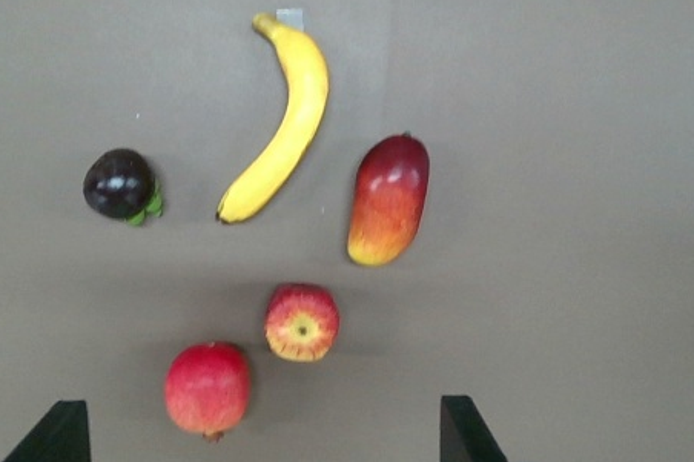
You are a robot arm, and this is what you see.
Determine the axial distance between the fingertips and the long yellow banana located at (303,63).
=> Approximately 0.370 metres.
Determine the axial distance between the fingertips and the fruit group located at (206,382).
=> Approximately 0.331 metres.
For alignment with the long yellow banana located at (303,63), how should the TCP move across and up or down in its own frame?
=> It's 0.007 metres right and 0.137 metres up.
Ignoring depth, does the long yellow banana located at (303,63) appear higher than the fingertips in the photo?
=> Yes.
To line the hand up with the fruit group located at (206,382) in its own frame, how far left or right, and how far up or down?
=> You'd move 0.075 metres left and 0.135 metres down.
